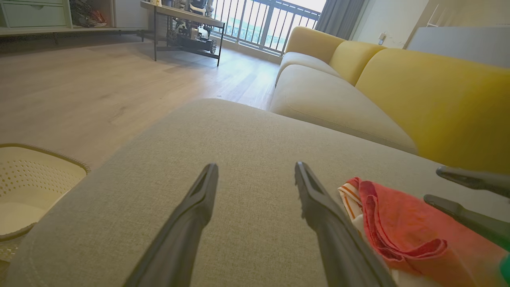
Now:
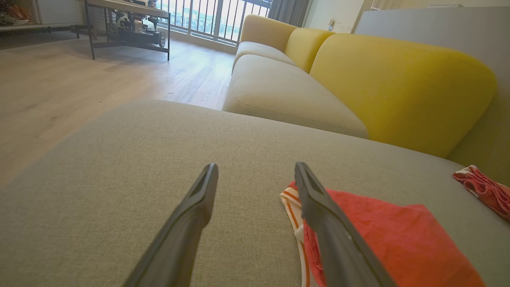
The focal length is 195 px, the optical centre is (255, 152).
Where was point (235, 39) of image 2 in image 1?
[280, 49]
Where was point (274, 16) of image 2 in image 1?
[321, 29]
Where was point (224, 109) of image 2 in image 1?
[276, 113]
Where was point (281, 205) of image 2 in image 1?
[339, 197]
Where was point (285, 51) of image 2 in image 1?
[330, 63]
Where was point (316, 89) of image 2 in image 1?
[363, 102]
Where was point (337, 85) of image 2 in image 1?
[385, 100]
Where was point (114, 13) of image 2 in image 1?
[174, 21]
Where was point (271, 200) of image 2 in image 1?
[330, 192]
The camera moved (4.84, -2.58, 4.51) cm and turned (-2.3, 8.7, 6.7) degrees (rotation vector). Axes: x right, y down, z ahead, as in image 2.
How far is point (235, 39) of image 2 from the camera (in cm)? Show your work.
Same point in image 1: (280, 49)
Lens distortion: small
Corrected for the turn = (280, 49) rotated by (2.3, -8.7, -6.7) degrees = (238, 39)
Shift in x = 238 - 235 = 3 px, too small to triangulate
Estimated depth ≈ 363.6 cm
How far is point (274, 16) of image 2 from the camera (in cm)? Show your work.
Same point in image 1: (321, 29)
Lens distortion: small
Corrected for the turn = (321, 29) rotated by (2.3, -8.7, -6.7) degrees = (276, 17)
Shift in x = 276 - 274 = 2 px, too small to triangulate
Estimated depth ≈ 330.4 cm
